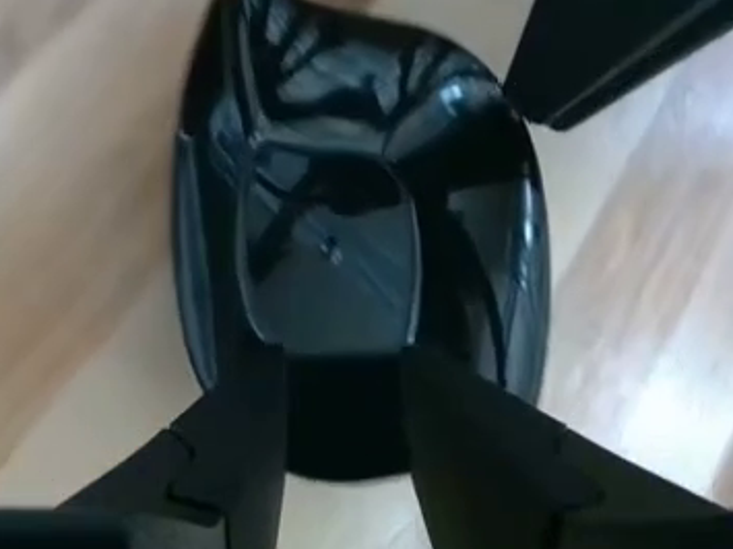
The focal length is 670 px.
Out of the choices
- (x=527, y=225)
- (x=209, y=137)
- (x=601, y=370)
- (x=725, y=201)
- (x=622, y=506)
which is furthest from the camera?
(x=725, y=201)

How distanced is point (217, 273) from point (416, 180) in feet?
0.13

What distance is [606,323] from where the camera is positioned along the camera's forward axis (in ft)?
0.65

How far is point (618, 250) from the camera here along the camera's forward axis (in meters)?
0.20

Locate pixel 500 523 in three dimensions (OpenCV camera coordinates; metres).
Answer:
(0.014, 0.026, 0.072)

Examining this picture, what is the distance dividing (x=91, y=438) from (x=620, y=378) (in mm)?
147

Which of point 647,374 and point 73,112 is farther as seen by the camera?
point 647,374

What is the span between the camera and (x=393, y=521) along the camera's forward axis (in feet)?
0.52

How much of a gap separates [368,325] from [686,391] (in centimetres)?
14.0

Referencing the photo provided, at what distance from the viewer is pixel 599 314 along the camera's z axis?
0.645ft

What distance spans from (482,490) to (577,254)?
0.13 m

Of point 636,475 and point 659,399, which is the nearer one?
point 636,475

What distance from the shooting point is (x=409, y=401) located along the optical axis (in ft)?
0.33

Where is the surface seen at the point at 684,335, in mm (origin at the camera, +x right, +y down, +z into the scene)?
(96, 18, 217)

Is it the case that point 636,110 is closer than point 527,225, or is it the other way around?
point 527,225

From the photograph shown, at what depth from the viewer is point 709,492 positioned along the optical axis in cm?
22.3

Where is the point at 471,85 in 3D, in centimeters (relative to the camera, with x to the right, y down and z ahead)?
(2.0, -3.6, 13.0)

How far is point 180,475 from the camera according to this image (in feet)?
0.21

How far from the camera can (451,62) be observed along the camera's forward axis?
12.8 cm

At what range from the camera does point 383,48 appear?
0.12m

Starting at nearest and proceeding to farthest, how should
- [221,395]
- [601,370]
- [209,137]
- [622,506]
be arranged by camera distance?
[622,506] < [221,395] < [209,137] < [601,370]

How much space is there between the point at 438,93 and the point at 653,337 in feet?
0.40

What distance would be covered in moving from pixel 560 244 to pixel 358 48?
0.304 feet
